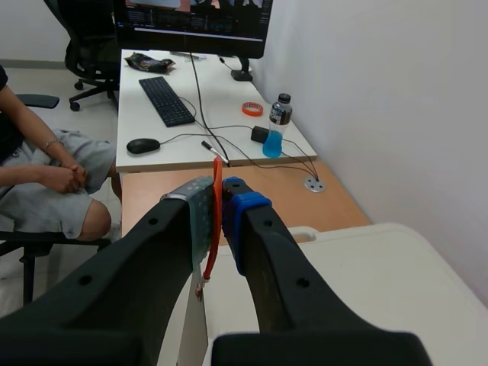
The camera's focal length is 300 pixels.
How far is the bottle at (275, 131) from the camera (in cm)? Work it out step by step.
True size ≈ 22.9 cm
Opposite edges: (270, 157), (285, 93)
Size in the image = √((285 − 270)² + (157 − 93)²) = 66 px
Depth = focal length × true size / size in the image = 300 × 22.9 / 66 = 104.1 cm
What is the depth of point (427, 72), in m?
0.67
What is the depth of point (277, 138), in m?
1.03
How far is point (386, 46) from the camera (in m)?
0.77
